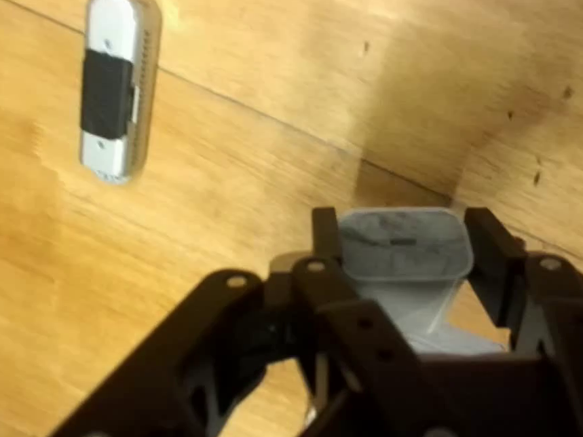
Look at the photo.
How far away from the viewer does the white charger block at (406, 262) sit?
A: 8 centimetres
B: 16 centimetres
B
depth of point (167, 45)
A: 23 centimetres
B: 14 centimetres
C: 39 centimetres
A
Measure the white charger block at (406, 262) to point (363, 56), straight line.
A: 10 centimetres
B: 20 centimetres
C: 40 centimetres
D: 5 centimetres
A
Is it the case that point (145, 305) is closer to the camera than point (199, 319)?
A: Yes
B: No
B
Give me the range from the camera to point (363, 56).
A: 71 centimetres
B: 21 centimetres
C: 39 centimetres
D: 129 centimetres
B
